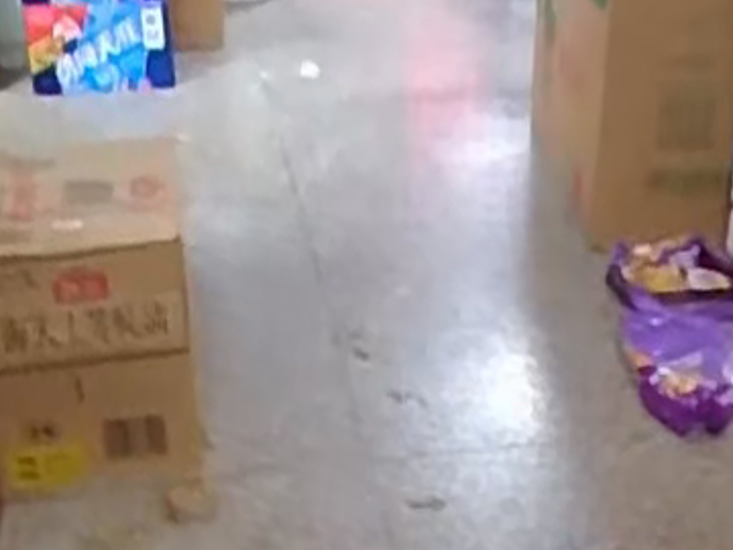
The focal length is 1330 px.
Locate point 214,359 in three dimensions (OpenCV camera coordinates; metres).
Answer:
(-0.179, 0.100, 1.568)

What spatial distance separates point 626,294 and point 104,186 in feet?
1.993

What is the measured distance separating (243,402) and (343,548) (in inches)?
10.21

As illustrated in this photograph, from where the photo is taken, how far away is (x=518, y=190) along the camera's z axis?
205.4 cm

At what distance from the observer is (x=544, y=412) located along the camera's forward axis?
139.9 cm

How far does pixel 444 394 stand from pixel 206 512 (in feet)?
1.068

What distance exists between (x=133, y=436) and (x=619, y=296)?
0.588 metres

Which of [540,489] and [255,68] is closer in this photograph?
[540,489]

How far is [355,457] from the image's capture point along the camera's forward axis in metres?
1.397

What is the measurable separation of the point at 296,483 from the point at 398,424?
0.482 feet

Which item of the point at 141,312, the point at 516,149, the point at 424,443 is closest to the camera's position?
the point at 141,312

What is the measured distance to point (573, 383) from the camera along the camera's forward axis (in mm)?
1425

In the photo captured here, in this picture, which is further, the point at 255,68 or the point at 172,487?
the point at 255,68

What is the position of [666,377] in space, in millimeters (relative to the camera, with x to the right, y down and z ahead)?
(320, 110, 1415)

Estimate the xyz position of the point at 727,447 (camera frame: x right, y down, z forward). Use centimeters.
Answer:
(37.4, 17.8, 136.9)

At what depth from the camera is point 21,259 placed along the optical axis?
121.6cm

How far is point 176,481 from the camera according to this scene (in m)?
1.283

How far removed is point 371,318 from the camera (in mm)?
1613

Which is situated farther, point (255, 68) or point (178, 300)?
point (255, 68)

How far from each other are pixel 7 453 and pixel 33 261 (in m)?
0.194

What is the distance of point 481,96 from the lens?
2181 millimetres

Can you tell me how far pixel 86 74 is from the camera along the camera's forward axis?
7.248 ft

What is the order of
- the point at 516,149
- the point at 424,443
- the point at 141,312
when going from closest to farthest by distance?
the point at 141,312, the point at 424,443, the point at 516,149
